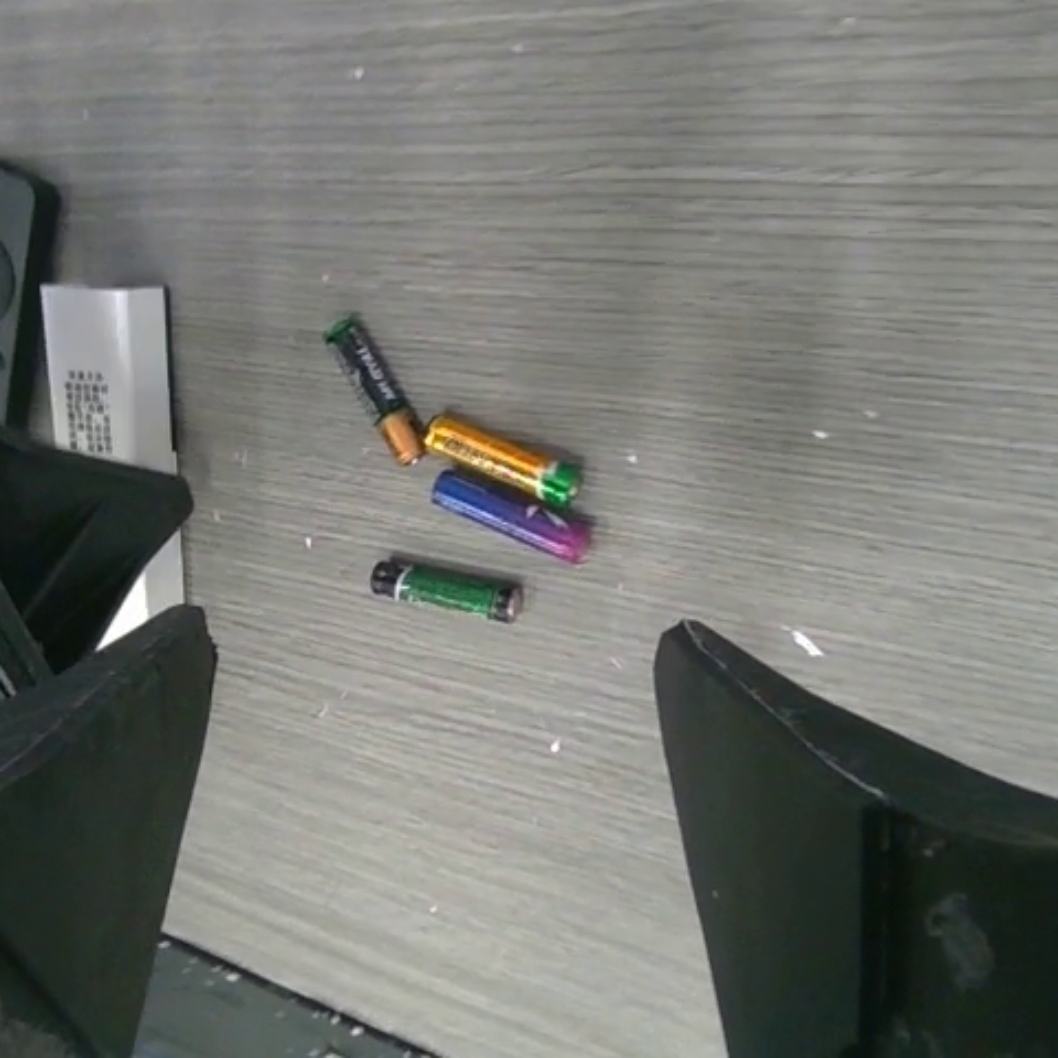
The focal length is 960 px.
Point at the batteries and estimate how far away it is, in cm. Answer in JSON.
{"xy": [479, 497], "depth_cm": 25.3}
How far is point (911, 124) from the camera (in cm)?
19.7
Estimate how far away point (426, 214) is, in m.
0.249
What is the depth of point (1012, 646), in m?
0.213
